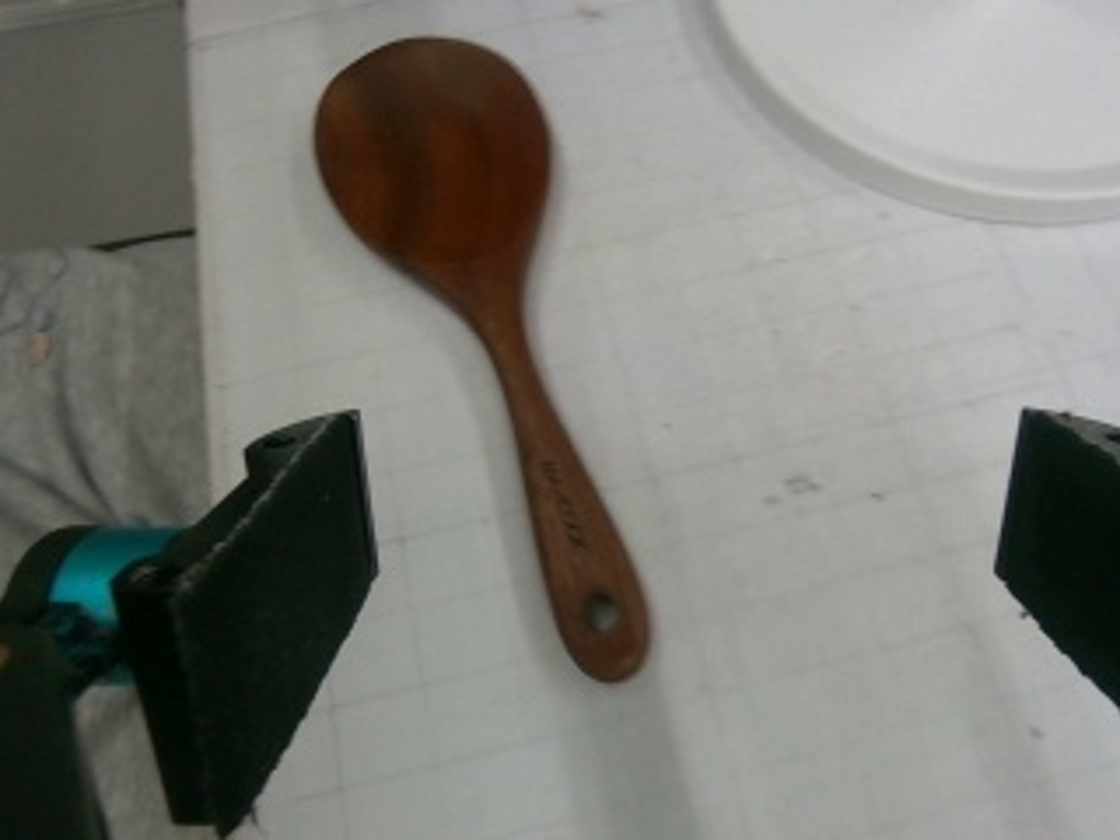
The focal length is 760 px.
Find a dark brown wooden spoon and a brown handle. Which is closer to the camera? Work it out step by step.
Dark brown wooden spoon: pixel (432, 131), depth: about 24.1 cm
Brown handle: pixel (593, 586), depth: about 18.9 cm
Comparison: 18.9 < 24.1
Answer: brown handle
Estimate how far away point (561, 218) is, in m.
0.24
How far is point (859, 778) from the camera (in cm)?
18.5
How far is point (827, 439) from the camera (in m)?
0.21
